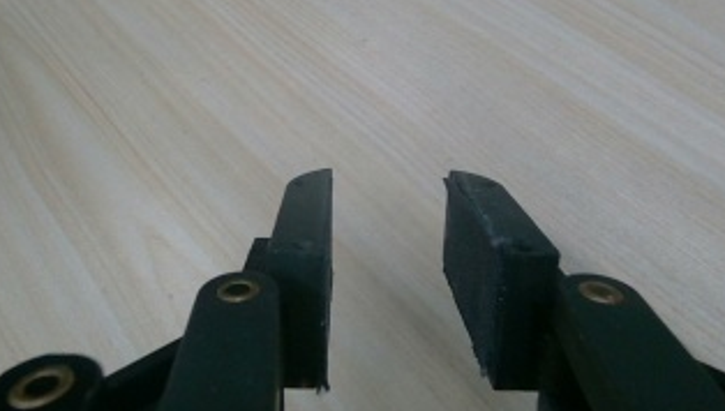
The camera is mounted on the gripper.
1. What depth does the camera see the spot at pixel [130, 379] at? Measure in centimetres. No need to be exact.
Roughly 6 cm.
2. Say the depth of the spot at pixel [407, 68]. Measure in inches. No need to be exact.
7 in.
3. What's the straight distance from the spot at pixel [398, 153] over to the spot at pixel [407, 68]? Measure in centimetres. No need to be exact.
Roughly 3 cm.
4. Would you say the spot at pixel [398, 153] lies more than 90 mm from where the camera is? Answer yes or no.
yes
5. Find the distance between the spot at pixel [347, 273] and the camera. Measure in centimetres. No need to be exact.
I'd estimate 15 cm.
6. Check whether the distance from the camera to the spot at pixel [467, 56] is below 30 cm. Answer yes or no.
yes
